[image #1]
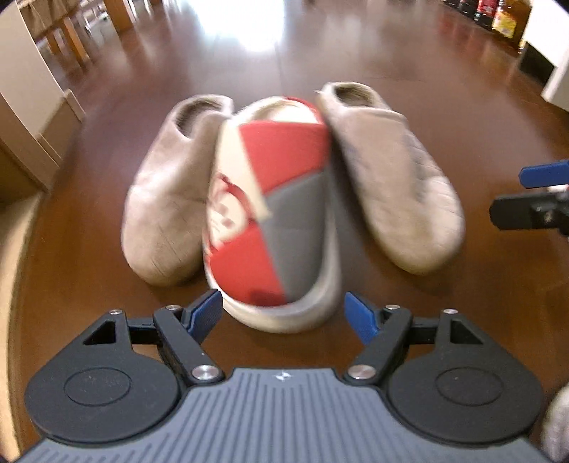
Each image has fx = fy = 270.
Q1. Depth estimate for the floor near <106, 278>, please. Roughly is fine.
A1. 235mm

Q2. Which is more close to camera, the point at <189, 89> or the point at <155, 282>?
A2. The point at <155, 282>

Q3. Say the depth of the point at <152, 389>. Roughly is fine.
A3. 50mm

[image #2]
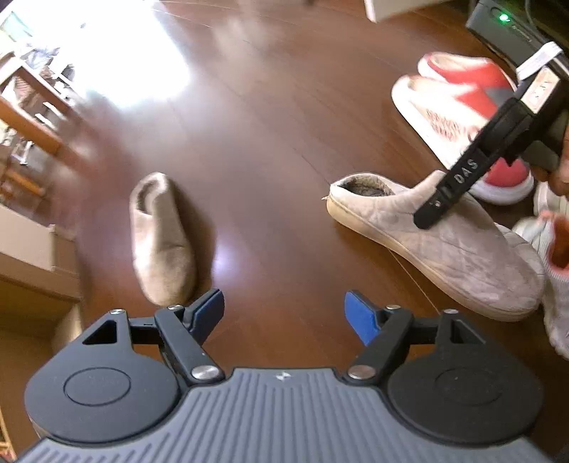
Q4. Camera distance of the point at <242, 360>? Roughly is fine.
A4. 311mm

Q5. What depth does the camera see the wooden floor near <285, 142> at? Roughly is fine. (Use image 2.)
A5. 400mm

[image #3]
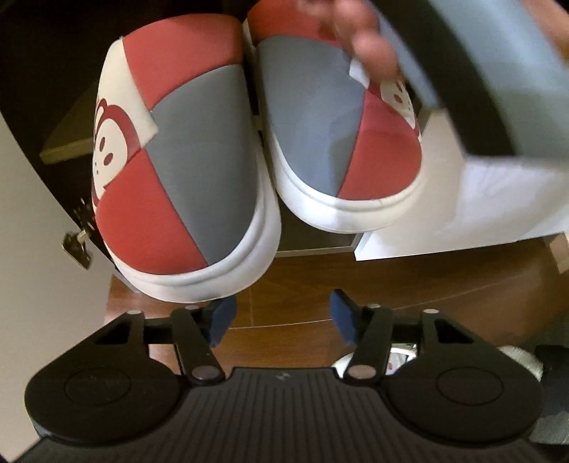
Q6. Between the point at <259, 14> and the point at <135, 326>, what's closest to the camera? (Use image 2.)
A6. The point at <135, 326>

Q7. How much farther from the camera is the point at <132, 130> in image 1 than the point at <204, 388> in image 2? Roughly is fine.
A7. 287mm

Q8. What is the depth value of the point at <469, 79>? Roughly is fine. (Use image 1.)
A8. 378mm

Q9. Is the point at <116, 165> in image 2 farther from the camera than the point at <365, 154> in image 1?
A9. Yes

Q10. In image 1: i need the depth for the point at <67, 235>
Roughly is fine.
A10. 266mm

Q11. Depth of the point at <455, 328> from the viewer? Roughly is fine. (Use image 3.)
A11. 73mm

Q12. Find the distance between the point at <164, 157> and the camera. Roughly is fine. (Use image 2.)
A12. 486mm

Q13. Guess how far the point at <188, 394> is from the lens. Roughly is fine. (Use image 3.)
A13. 49mm

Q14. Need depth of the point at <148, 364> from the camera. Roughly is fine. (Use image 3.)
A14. 56mm

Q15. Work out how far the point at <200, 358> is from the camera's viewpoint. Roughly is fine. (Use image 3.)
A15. 65mm

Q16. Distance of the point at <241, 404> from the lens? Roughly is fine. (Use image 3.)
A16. 48mm

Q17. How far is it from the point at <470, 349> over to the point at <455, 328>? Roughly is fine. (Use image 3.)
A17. 17mm

